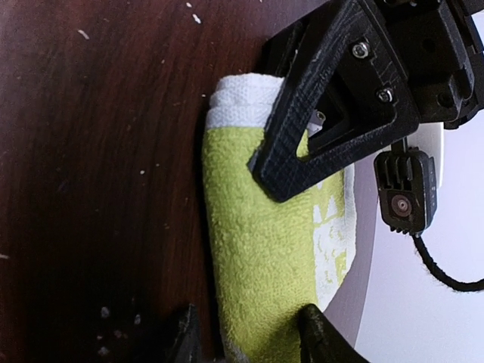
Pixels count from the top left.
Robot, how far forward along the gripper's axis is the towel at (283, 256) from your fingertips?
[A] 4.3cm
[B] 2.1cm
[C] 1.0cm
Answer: C
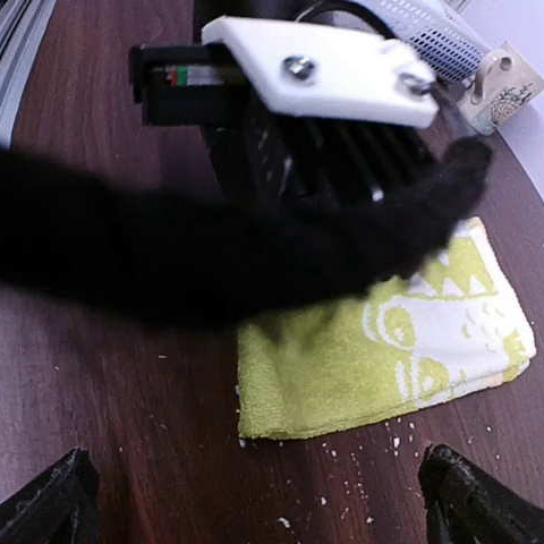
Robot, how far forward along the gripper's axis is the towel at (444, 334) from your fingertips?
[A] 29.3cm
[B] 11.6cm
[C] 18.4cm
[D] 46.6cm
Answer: B
